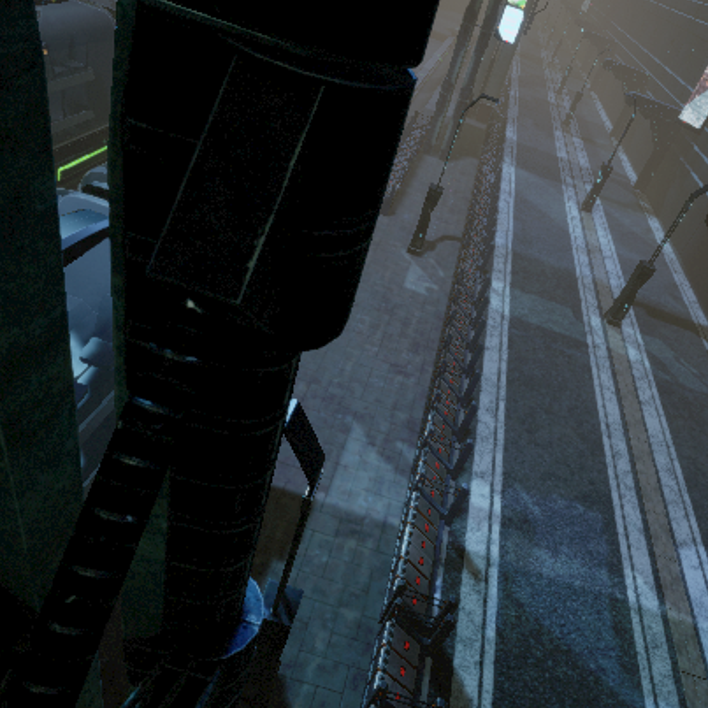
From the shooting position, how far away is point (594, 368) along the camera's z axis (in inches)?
666

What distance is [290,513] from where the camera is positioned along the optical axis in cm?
1082

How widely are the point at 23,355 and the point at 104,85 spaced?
1818cm

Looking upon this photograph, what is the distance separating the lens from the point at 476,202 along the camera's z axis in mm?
21831

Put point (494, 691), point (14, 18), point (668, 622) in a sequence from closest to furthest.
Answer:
point (14, 18), point (494, 691), point (668, 622)

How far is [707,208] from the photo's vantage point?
965 inches

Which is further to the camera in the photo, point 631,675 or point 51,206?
point 631,675

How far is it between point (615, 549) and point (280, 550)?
721 cm

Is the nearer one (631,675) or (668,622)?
(631,675)

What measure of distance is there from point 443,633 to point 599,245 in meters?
21.2

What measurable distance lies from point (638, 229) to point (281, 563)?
26.0m

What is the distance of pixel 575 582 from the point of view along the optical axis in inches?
430

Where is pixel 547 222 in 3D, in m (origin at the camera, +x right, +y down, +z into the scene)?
(9.10, -6.13, 25.22)

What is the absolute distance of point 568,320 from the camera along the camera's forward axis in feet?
61.6

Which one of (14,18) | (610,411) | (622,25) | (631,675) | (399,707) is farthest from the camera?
(622,25)

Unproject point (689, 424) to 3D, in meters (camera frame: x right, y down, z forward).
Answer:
(10.10, 2.12, 15.82)

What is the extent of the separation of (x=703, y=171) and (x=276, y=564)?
90.5 ft

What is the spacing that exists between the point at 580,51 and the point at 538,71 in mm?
25653

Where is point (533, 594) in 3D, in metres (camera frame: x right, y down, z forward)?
(3.49, 4.63, 10.54)

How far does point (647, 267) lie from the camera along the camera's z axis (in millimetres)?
17718

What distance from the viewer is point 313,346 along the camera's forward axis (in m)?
1.39

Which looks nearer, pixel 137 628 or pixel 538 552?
pixel 137 628

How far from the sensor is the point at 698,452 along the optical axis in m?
14.9
